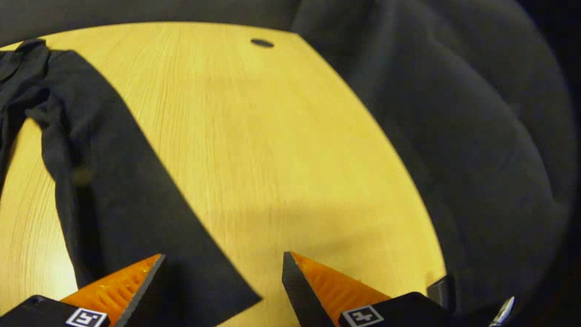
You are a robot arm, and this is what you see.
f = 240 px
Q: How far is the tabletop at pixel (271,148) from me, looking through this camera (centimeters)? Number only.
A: 26.9
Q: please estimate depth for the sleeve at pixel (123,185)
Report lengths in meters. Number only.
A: 0.170
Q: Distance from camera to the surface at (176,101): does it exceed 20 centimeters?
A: yes
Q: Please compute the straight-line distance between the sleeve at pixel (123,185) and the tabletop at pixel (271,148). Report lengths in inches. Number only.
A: 6.3
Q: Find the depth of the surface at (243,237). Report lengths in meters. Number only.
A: 0.185
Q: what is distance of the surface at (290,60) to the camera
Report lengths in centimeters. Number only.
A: 48.4
